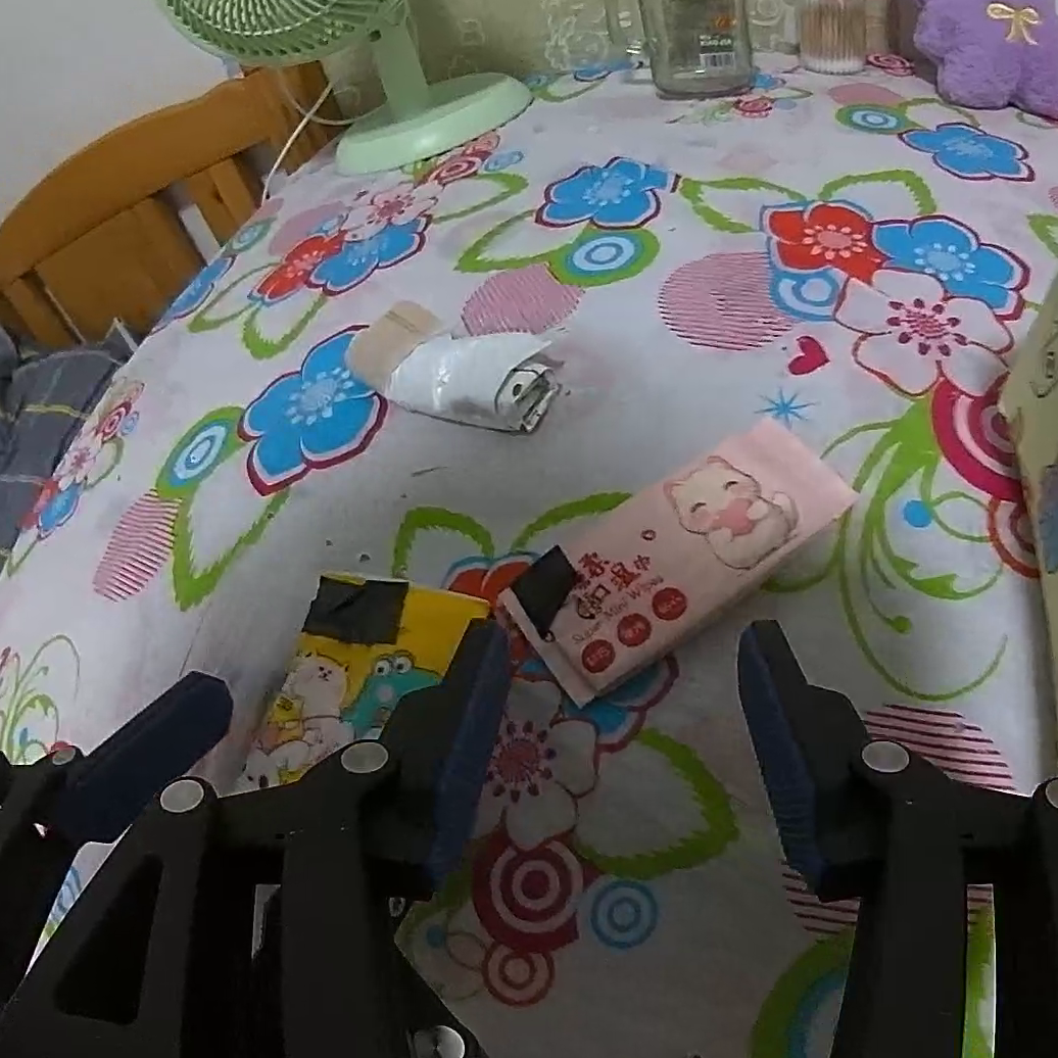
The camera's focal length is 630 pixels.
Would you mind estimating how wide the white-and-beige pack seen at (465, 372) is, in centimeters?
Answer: Maybe 2.9 cm.
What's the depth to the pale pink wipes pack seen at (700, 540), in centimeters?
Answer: Maybe 15.8 cm.
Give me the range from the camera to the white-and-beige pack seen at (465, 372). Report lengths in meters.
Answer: It's 0.201 m away.
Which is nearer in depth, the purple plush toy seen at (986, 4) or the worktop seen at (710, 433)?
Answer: That would be the worktop.
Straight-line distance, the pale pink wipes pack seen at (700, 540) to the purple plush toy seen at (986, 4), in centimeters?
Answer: Roughly 44.1 cm in a straight line.
